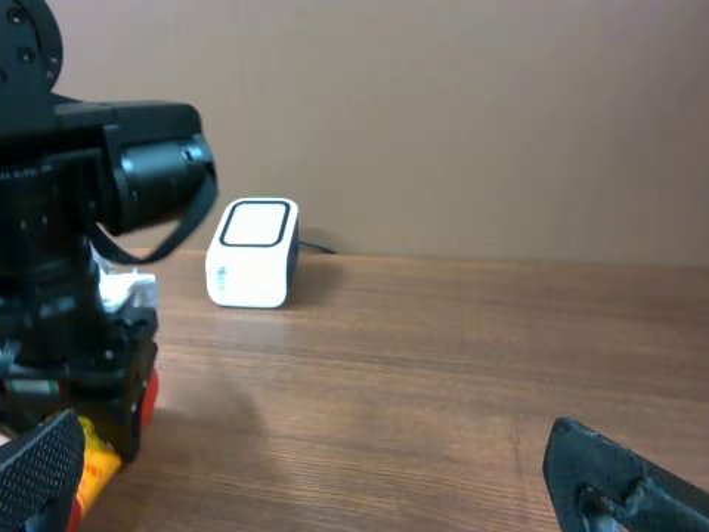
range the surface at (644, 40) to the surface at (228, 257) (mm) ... 482
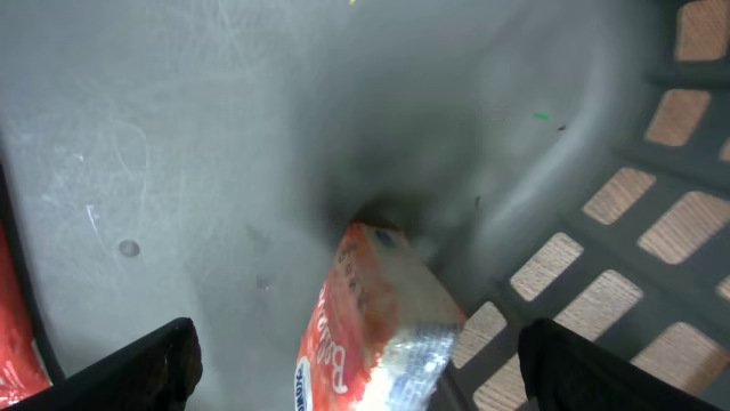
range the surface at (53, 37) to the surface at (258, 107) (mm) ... 57
